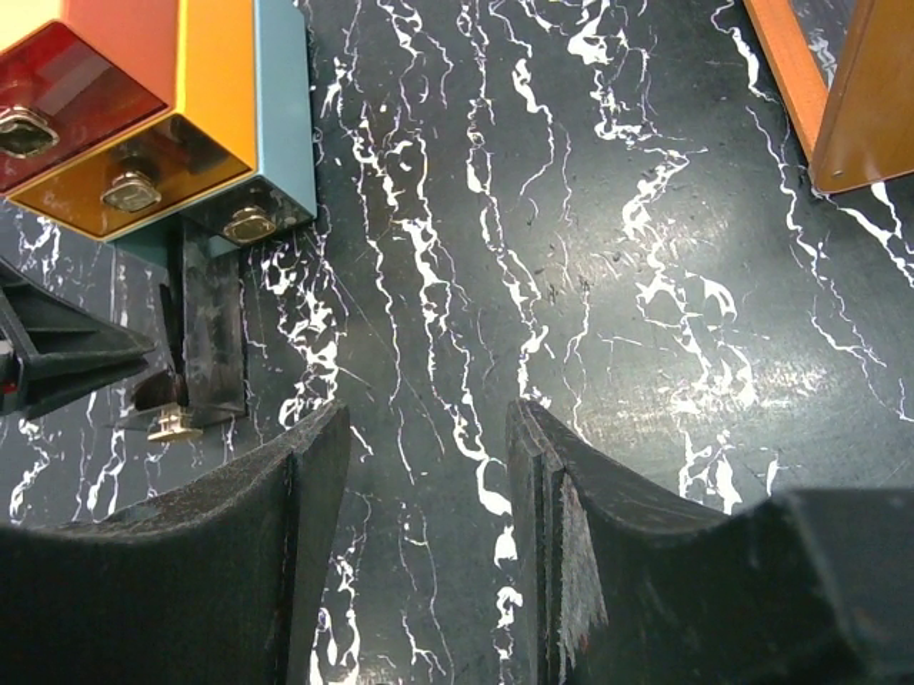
need width of the gold knob seen at (132, 193)
a. 84 mm
b. 26 mm
c. 14 mm
d. 46 mm
=> b. 26 mm
Work out how far the brass knob seen at (26, 136) is from the camera's viewpoint.
a. 603 mm
b. 332 mm
=> b. 332 mm
Looking at this photo, what's the depth of the gold knob seen at (132, 193)?
a. 381 mm
b. 248 mm
=> a. 381 mm
